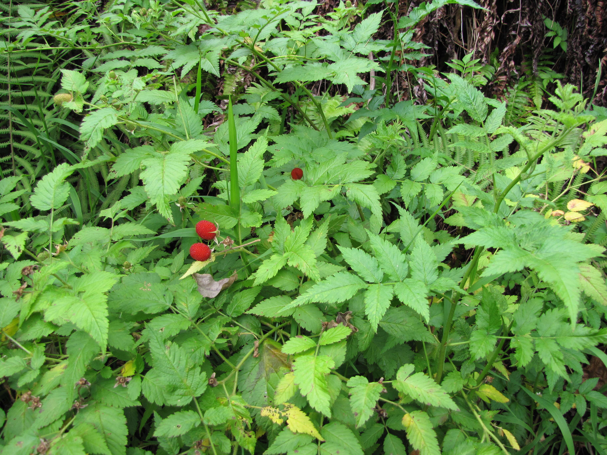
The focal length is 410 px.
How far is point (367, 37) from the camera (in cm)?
46.3
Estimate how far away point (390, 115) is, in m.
0.517
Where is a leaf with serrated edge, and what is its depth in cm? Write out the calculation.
Position in the image: (314, 380)
Endpoints: (308, 355), (327, 416)
Apparent span = √((327 − 308)² + (416 − 355)²) = 64 px
True span ≈ 5.0 cm
Distance from the camera = focal length × true span / apparent span = 410 × 5.0 / 64 = 32.0 cm
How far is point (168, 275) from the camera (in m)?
0.435
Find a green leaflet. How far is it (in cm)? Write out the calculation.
Position in the image: (164, 178)
Endpoints: (158, 210), (170, 152)
Apparent span = √((170 − 158)² + (210 − 152)²) = 59 px
True span ≈ 4.9 cm
Distance from the camera = focal length × true span / apparent span = 410 × 4.9 / 59 = 34.1 cm
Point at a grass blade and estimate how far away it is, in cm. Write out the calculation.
Position in the image: (234, 159)
Endpoints: (230, 96), (238, 213)
Apparent span = √((238 − 230)² + (213 − 96)²) = 117 px
True span ≈ 11.0 cm
Distance from the camera = focal length × true span / apparent span = 410 × 11.0 / 117 = 38.5 cm
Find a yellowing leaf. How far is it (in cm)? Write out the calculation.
Position in the image: (292, 419)
Endpoints: (262, 408), (324, 440)
Apparent span = √((324 − 262)² + (440 − 408)²) = 70 px
True span ≈ 5.6 cm
Distance from the camera = focal length × true span / apparent span = 410 × 5.6 / 70 = 32.8 cm
